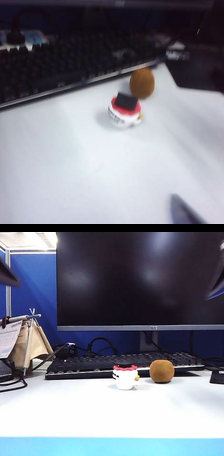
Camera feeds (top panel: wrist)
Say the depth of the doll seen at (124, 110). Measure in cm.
34.3 cm
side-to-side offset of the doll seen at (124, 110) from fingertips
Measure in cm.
4.7 cm right
